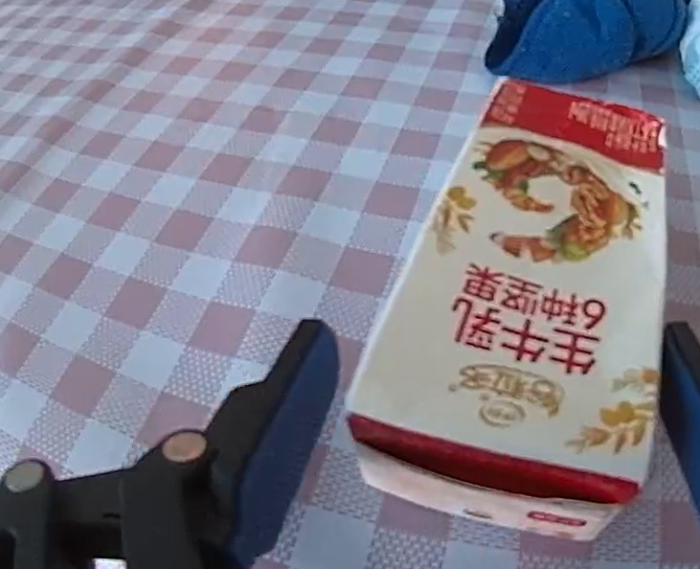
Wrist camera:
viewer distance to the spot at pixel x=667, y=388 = 0.096m.
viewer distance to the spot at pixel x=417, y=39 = 0.242m.
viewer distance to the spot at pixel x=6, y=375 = 0.143m.
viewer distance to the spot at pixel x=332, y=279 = 0.158m.
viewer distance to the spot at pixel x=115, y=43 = 0.261m.
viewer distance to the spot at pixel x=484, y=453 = 0.087m.
